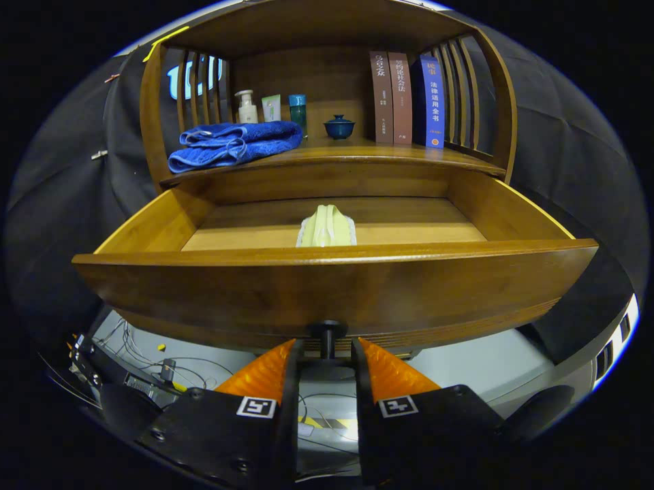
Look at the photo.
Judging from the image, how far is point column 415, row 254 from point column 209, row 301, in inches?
Around 4.5in, point to point.
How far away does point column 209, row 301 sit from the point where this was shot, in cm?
Depth: 11.3cm.
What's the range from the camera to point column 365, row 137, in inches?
About 18.9in from the camera.
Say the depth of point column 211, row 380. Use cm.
I'd say 45.9cm.
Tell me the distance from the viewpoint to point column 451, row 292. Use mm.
It's roughly 107mm from the lens.
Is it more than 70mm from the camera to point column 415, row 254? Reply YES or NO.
YES.
